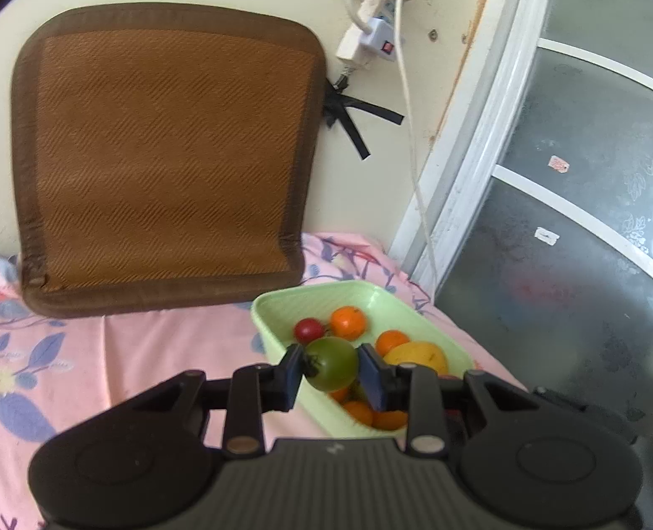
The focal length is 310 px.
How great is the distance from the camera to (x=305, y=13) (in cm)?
30.1

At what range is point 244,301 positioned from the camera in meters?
0.359

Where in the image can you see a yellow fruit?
(418, 357)

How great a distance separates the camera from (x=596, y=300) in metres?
0.337

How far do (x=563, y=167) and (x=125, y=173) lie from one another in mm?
599

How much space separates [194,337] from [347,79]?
378 millimetres

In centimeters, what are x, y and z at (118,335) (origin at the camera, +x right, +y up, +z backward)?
(-19.4, -6.3, -23.8)

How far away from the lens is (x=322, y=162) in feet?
1.461

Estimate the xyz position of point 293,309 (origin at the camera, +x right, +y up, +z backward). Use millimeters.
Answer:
(-33, -43, -304)

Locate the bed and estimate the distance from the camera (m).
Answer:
(159, 347), 0.246 m

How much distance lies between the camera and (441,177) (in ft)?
1.783

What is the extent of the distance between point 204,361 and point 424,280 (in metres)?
0.450

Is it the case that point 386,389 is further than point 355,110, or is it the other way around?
point 355,110

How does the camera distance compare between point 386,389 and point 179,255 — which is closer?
point 386,389

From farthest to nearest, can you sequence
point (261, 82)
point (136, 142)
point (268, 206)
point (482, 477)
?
point (268, 206) > point (261, 82) > point (136, 142) > point (482, 477)

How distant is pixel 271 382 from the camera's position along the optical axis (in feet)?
0.342

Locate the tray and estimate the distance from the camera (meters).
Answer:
[285, 298], 0.294 meters

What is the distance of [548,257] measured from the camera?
40.5 cm

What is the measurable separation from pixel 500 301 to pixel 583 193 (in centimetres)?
23.7

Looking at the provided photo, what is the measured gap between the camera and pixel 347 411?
212 millimetres
